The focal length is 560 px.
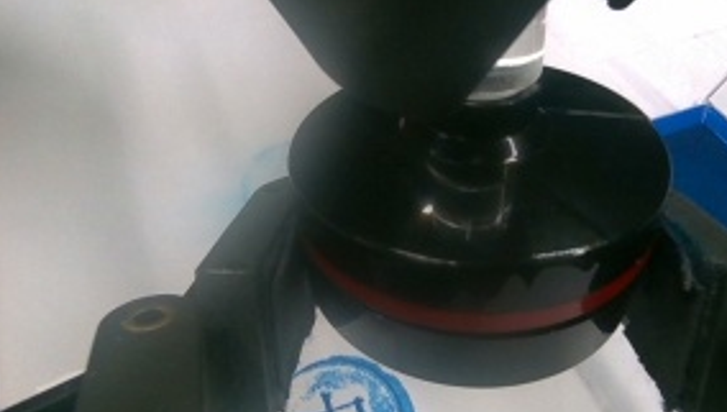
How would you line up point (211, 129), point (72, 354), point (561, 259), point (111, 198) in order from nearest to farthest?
point (561, 259), point (72, 354), point (111, 198), point (211, 129)

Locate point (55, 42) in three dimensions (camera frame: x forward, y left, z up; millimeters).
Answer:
(265, 139, 75)

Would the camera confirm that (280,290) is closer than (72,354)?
Yes

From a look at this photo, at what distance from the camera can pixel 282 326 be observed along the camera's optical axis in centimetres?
7.7

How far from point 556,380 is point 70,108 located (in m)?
0.214

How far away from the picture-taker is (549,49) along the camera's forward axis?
0.915 feet

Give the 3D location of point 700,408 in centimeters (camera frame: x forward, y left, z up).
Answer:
(7.1, -4.5, -2.7)

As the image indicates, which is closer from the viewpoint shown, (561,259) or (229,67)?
(561,259)

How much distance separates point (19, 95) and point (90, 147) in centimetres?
4.6

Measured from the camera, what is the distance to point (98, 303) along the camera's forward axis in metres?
0.183

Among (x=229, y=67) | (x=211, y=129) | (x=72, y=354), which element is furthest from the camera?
(x=229, y=67)

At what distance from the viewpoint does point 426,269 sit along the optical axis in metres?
0.069

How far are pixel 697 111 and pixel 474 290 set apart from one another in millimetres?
212

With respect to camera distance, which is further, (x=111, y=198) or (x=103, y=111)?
(x=103, y=111)

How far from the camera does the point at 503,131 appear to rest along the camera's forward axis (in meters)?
0.075

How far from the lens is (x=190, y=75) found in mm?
254

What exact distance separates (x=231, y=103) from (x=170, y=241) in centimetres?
7.3

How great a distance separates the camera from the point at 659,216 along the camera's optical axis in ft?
0.236

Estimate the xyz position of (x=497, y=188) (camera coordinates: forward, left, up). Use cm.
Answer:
(7.4, -1.8, 0.2)

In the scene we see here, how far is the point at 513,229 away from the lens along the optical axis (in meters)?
0.069

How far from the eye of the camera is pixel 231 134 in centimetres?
23.2

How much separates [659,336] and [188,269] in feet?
0.497
